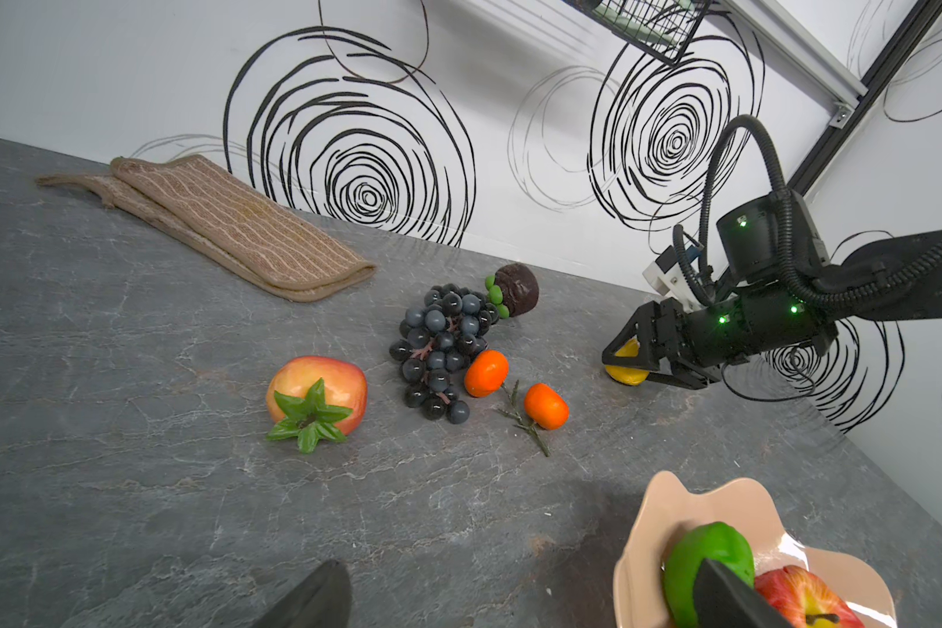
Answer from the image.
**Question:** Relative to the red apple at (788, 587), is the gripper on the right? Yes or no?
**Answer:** No.

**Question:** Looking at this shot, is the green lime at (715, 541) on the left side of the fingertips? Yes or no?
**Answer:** No.

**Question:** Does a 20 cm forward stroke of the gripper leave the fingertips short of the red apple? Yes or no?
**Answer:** No.

